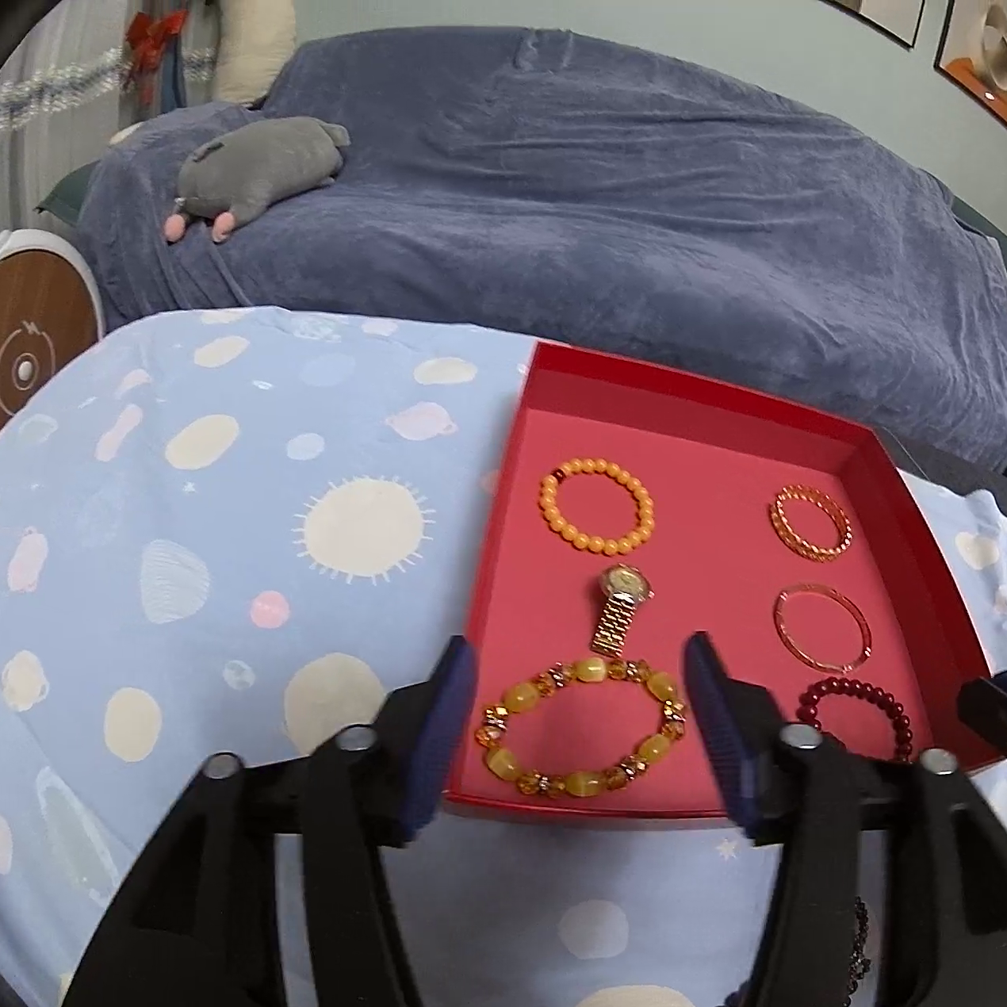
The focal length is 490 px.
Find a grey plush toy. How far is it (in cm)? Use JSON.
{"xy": [234, 177], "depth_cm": 57.6}
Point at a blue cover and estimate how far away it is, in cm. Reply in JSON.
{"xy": [568, 187], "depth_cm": 90.5}
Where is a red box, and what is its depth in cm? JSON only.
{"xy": [714, 449], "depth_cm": 31.4}
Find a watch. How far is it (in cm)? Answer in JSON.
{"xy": [626, 588], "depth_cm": 20.7}
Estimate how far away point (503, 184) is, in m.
0.901
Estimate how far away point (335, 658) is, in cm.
17.2
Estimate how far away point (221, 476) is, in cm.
21.8
